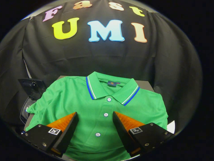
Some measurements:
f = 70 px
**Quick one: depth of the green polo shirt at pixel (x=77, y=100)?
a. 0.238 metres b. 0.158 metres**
b. 0.158 metres

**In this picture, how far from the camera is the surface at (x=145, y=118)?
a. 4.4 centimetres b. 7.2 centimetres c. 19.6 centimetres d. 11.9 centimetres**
d. 11.9 centimetres

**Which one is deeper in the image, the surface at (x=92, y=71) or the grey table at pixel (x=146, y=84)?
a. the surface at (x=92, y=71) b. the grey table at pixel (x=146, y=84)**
a. the surface at (x=92, y=71)

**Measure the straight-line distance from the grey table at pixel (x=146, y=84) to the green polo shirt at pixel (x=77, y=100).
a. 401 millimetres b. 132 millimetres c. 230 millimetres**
c. 230 millimetres

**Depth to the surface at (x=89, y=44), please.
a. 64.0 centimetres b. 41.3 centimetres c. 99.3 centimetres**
a. 64.0 centimetres

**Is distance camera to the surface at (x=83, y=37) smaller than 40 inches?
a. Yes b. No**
a. Yes

